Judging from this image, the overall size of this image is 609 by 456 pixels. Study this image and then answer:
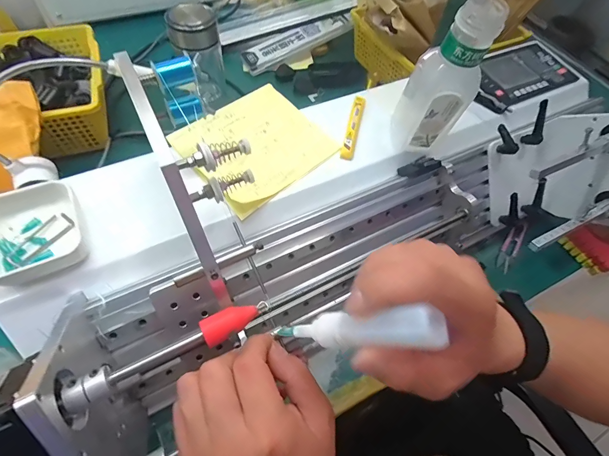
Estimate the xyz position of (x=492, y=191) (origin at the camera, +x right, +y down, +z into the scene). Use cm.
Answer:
(25.6, -5.0, 45.4)

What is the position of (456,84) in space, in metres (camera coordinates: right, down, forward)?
(0.158, -0.148, 0.346)

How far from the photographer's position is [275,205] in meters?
0.354

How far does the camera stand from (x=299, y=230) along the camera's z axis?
36.7cm

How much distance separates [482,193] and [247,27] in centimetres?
59.6

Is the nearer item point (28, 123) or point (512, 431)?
point (28, 123)

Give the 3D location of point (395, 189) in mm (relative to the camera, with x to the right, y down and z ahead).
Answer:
(109, -47, 401)

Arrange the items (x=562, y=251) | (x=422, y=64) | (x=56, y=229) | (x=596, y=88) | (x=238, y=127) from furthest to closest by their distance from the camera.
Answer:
(x=596, y=88), (x=562, y=251), (x=238, y=127), (x=422, y=64), (x=56, y=229)

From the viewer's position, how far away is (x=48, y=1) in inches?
26.16

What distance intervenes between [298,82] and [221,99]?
177 millimetres

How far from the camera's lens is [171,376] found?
32.2 cm

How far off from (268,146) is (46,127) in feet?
1.124

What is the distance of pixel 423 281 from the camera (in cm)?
17.5

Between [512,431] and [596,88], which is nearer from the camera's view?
[512,431]

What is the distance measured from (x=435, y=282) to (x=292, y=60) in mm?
630

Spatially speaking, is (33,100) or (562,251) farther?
(562,251)

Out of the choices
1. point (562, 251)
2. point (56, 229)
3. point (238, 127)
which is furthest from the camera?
point (562, 251)

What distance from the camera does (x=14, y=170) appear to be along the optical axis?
1.066 ft

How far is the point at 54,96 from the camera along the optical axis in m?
0.477

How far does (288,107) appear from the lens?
0.416 meters

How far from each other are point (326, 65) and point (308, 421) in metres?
0.648

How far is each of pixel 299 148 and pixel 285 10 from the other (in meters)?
0.496

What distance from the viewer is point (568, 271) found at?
50.1 cm
